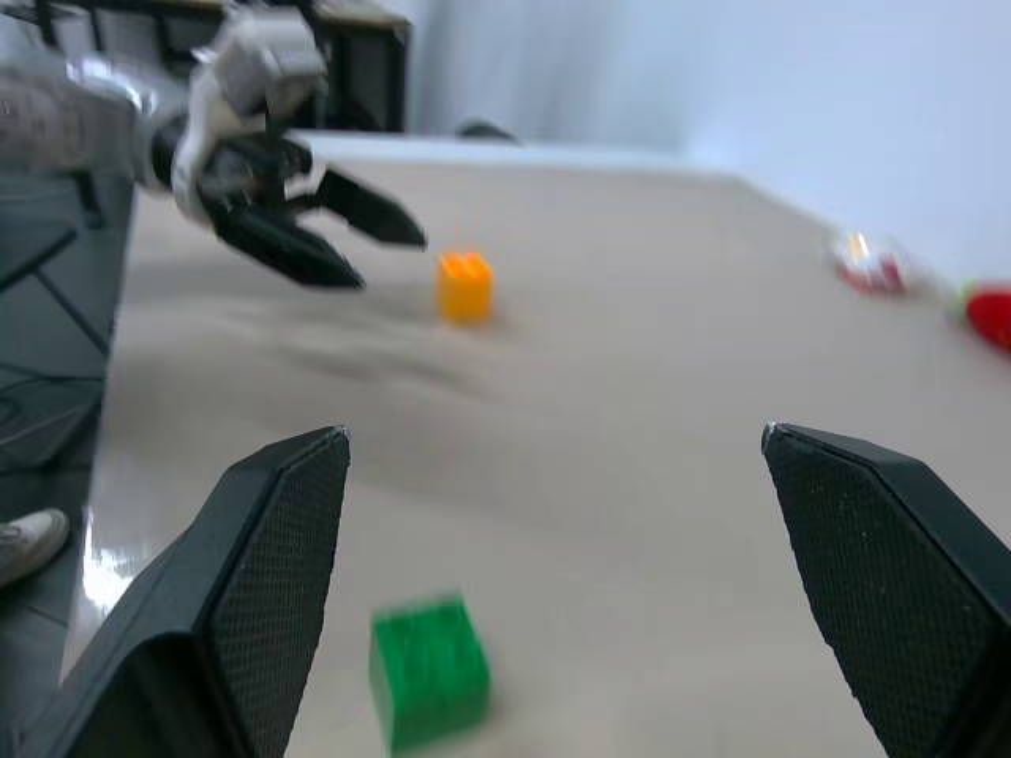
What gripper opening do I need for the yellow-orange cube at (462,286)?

39 millimetres

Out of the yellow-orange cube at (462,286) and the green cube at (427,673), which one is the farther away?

the yellow-orange cube

